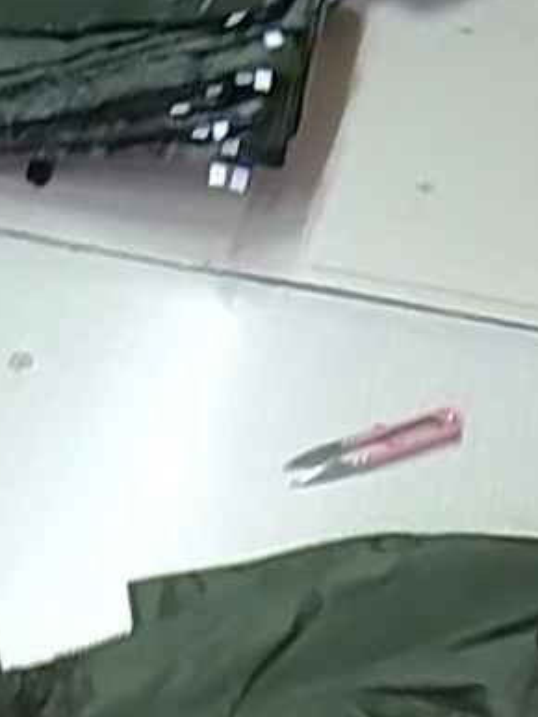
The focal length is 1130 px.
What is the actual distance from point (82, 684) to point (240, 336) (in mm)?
235

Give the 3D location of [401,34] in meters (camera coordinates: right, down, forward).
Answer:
(0.113, -0.277, 0.958)

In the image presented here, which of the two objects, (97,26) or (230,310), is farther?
(97,26)

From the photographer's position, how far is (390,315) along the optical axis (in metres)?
0.712

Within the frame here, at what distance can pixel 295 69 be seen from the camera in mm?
749

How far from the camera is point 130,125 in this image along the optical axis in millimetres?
746

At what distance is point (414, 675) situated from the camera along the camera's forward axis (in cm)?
47.3

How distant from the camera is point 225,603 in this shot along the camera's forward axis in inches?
21.96

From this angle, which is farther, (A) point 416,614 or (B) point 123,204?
(B) point 123,204

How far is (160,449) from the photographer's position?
64.5 centimetres

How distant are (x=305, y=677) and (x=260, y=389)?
0.192m

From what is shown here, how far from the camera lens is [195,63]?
75.6 cm

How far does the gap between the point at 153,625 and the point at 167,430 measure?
13.2cm

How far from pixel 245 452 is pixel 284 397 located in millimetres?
42

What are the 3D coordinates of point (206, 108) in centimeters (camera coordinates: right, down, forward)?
(-4.1, -16.5, 73.7)

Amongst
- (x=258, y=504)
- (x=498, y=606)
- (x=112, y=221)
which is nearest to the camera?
(x=498, y=606)

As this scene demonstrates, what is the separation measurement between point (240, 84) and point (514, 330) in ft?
0.785

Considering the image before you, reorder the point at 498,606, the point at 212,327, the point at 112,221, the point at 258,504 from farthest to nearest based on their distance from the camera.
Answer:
1. the point at 112,221
2. the point at 212,327
3. the point at 258,504
4. the point at 498,606

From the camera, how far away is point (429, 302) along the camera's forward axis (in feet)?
2.367

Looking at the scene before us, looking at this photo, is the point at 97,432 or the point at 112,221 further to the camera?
the point at 112,221

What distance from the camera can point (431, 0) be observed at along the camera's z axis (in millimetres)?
1010

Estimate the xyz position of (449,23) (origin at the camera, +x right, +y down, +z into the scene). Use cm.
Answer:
(15.7, -29.2, 97.6)

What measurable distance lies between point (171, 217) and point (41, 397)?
0.163m
